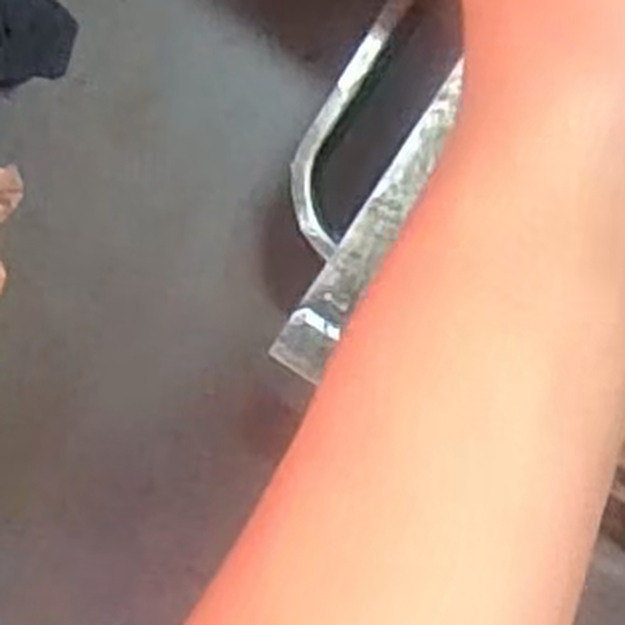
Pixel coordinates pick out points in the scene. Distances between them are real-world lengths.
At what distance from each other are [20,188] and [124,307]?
17.9cm

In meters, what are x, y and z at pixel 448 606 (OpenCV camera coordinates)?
(0.027, 0.058, 0.233)

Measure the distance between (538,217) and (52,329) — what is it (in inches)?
42.71

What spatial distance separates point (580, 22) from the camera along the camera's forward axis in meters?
0.228

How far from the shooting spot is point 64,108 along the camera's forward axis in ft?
3.991

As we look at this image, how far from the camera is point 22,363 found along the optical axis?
4.114 feet

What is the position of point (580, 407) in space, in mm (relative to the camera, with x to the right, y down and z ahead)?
(55, 19, 240)

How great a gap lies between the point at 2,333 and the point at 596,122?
3.584ft

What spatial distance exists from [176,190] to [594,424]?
1046mm

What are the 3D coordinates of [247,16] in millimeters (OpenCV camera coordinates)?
(-76, -349, 1303)

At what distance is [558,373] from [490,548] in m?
0.038

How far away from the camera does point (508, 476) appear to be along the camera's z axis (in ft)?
0.771

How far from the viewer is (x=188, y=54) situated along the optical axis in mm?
1217

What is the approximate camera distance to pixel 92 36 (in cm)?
121.8

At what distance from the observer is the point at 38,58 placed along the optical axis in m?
1.210

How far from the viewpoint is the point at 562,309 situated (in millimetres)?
233

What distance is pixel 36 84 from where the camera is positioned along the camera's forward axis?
1211 mm
